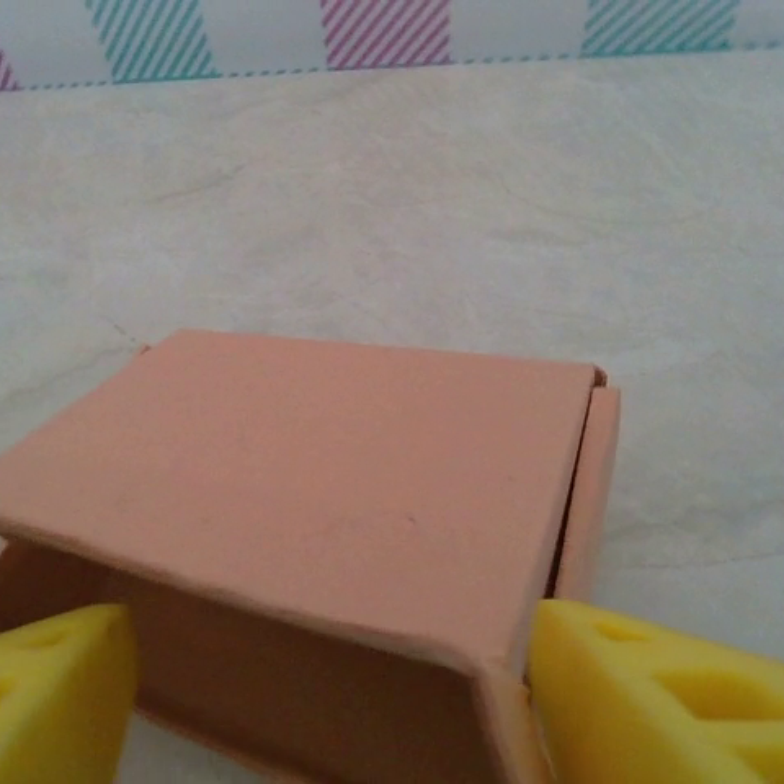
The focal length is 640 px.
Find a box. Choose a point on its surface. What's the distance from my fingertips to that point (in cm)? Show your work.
Where the fingertips would meet: pixel (330, 636), depth: about 9.3 cm
Box: pixel (330, 526), depth: about 12.7 cm
Forward = object depth - fingertip depth = 12.7 - 9.3 = 3.4 cm
Right of the fingertips: about 0.1 cm
Down from the fingertips: about -0.9 cm
Total distance = sqrt(forward^2 + right^2 + down^2) = sqrt(3.4^2 + 0.1^2 + (-0.9)^2) = 3.5 cm
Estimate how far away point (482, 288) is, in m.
0.280
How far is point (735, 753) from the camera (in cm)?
5.6
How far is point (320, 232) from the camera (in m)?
0.322
